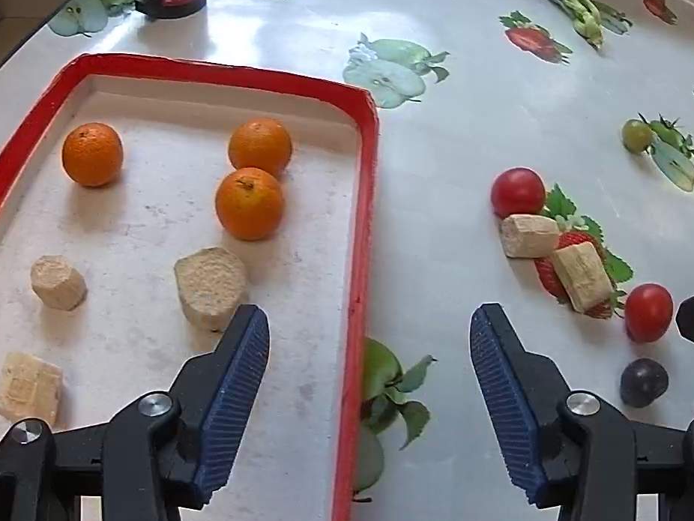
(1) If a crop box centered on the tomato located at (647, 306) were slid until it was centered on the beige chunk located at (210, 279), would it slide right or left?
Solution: left
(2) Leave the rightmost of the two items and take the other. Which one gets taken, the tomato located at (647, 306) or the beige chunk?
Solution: the beige chunk
